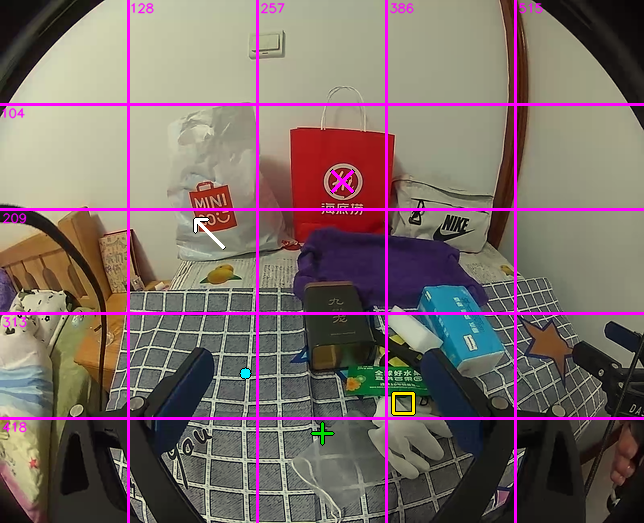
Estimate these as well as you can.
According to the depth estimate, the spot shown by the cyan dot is 0.307 m from the camera.
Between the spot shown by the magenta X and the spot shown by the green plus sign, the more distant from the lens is the spot shown by the magenta X.
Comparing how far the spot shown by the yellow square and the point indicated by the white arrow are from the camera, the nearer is the spot shown by the yellow square.
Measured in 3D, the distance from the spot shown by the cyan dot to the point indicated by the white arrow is 0.321 m.
